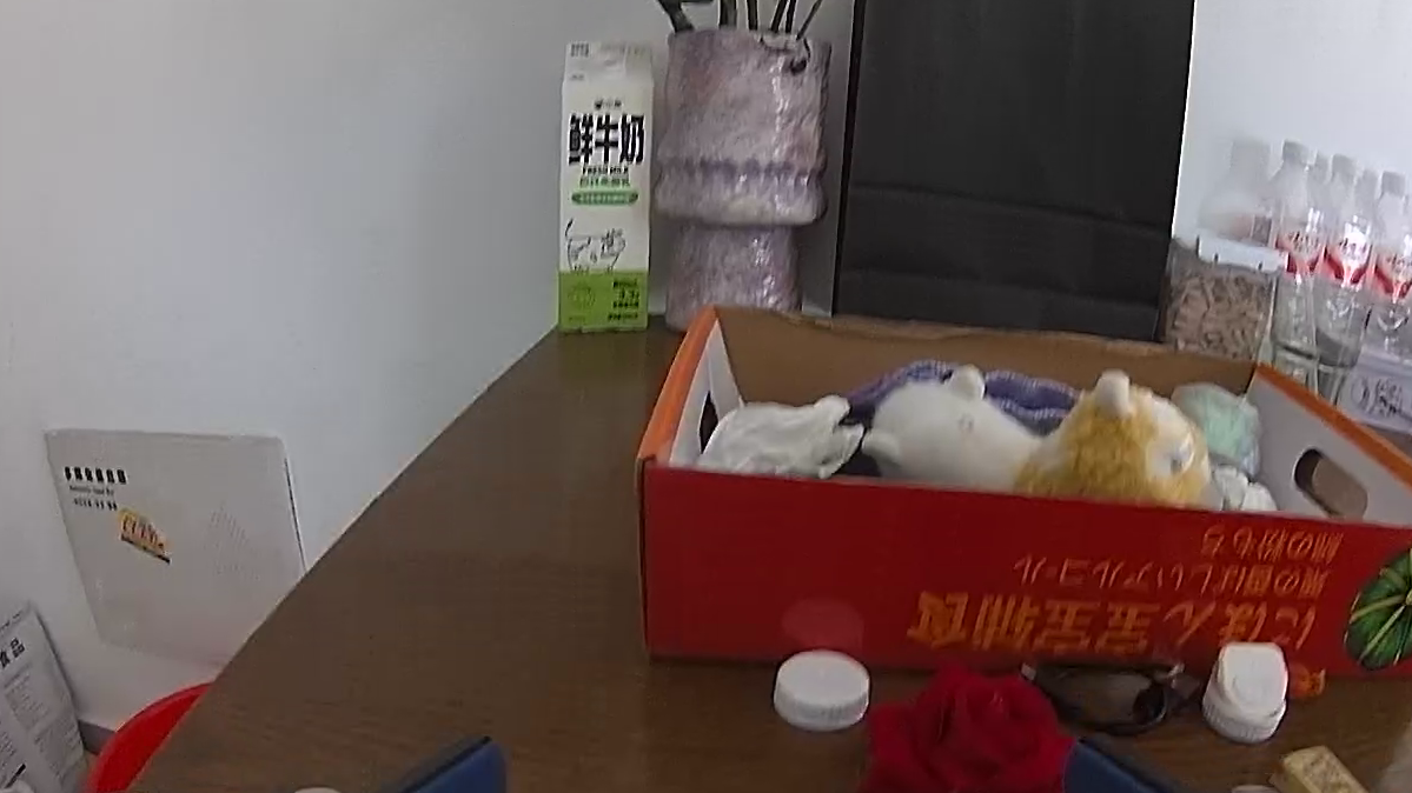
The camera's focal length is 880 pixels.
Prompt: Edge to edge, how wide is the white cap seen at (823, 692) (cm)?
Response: 2.9 centimetres

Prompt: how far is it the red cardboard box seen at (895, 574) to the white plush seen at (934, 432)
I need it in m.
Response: 0.074 metres

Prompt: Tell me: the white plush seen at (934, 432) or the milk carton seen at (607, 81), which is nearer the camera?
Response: The white plush

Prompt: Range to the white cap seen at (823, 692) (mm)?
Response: 272 millimetres

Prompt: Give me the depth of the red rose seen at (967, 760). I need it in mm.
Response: 219 millimetres

